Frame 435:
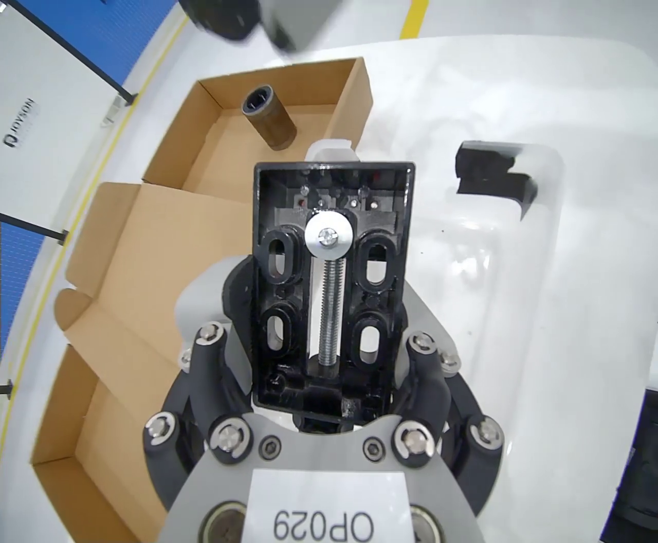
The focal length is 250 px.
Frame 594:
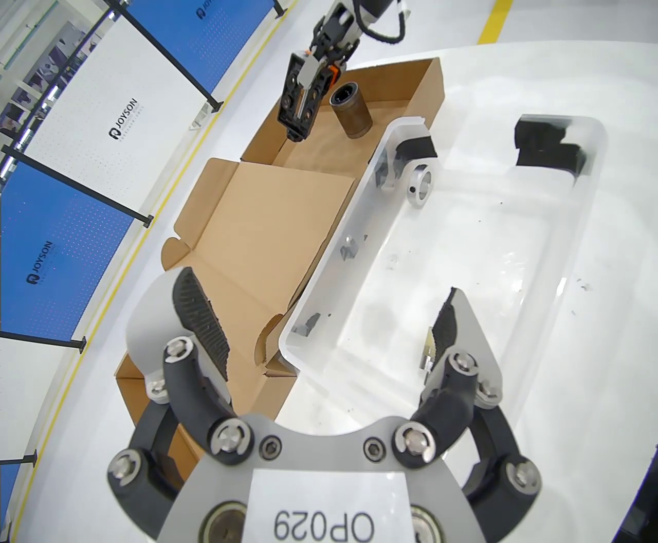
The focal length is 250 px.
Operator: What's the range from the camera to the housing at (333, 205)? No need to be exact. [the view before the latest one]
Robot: about 0.10 m
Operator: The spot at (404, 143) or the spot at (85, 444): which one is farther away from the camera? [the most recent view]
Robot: the spot at (85, 444)
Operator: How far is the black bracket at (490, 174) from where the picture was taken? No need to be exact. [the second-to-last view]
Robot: about 0.19 m
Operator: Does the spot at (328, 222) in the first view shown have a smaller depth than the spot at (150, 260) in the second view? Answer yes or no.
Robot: yes
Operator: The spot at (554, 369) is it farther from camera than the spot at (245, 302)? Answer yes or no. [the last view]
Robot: no
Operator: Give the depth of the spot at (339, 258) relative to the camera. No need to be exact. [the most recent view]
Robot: about 0.28 m
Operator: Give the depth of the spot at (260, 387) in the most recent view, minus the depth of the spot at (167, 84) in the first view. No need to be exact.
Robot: -1.73 m
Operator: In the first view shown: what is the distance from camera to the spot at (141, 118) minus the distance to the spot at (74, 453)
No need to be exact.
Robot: about 1.63 m
